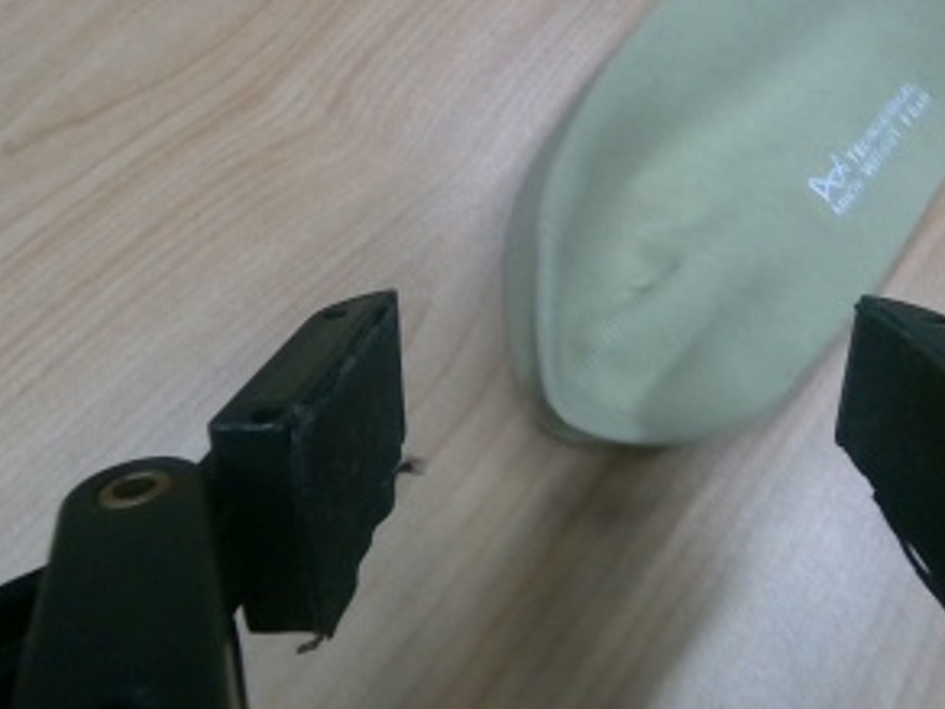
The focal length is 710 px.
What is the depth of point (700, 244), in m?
0.16
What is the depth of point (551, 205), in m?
0.16
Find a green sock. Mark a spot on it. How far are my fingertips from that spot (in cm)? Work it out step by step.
Where the fingertips would meet: at (619, 367), depth ≈ 11.4 cm
Green sock: at (758, 144), depth ≈ 16.5 cm
Ahead = object depth - fingertip depth = 16.5 - 11.4 = 5.1 cm
Right of the fingertips ≈ 3.7 cm
Down from the fingertips ≈ -4.9 cm
Distance = √(ahead² + right² + down²) = √(5.1² + 3.7² + (-4.9)²) = 8.0 cm
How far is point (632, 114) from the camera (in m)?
0.16
